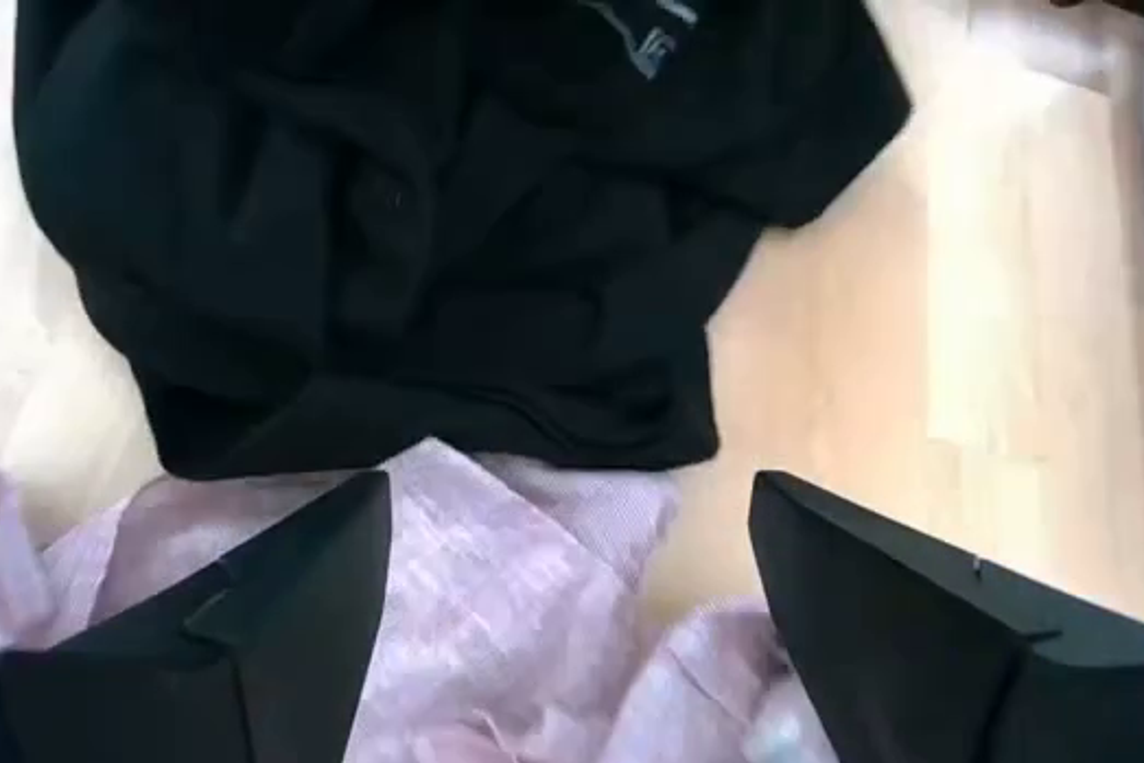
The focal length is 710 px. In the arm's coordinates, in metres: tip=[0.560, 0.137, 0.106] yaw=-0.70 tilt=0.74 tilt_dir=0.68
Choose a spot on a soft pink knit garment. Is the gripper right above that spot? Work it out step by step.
Soft pink knit garment: at (488, 654)
Going straight down, the gripper lands at: (500, 568)
Offset right in the image ≈ -0.003 m
Offset up in the image ≈ -0.020 m
Image right, in the arm's axes = (cos(yaw), sin(yaw)) = (cos(-0.70), sin(-0.70)) = (0.765, -0.644)
Image up, in the arm's axes = (-sin(yaw), cos(yaw)) = (0.644, 0.765)
Move = offset right × image right + offset up × image up = -0.003 × (0.765, -0.644) + (-0.020) × (0.644, 0.765) = (-0.015, -0.013) m
New position = tip + move = (0.560, 0.137) + (-0.015, -0.013) = (0.545, 0.124) m
Length of the move = √((-0.015)² + (-0.013)²) = 0.01985 m
Lined up (within 0.02 m)? 0.01985 < 0.02, so yes
